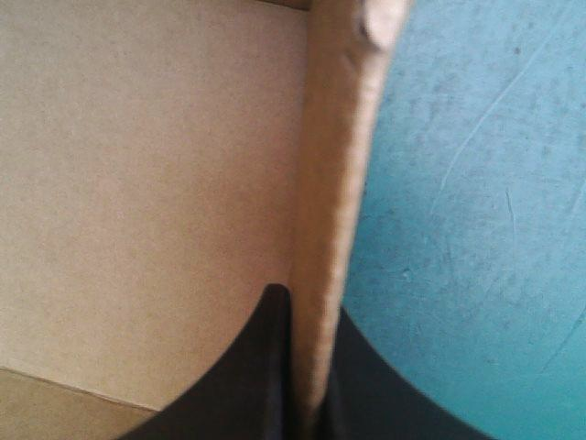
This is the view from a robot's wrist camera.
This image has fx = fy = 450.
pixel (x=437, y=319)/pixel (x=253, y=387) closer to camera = Pixel (x=253, y=387).
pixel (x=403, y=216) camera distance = 173mm.
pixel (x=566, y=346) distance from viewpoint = 177mm.
